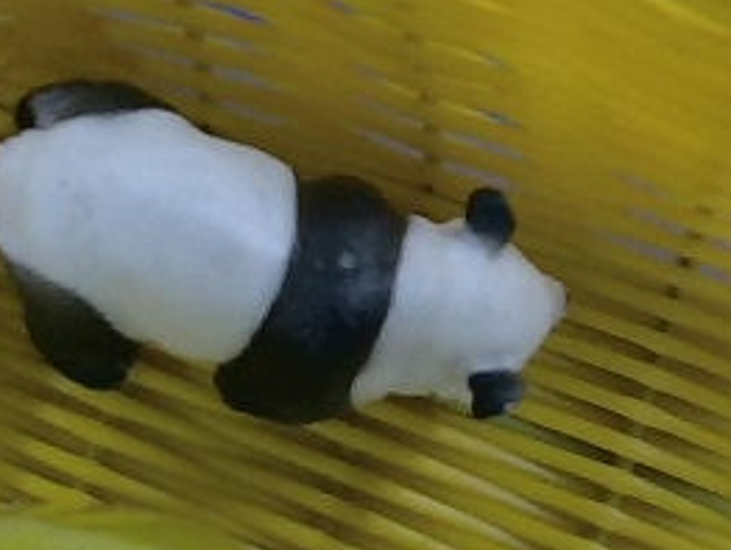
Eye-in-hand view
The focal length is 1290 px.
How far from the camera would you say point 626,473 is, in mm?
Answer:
Approx. 205 millimetres.
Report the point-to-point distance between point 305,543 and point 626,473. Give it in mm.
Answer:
Approx. 52 millimetres.
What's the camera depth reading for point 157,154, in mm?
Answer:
Approx. 168 millimetres.
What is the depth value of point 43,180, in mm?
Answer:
Approx. 169 millimetres.
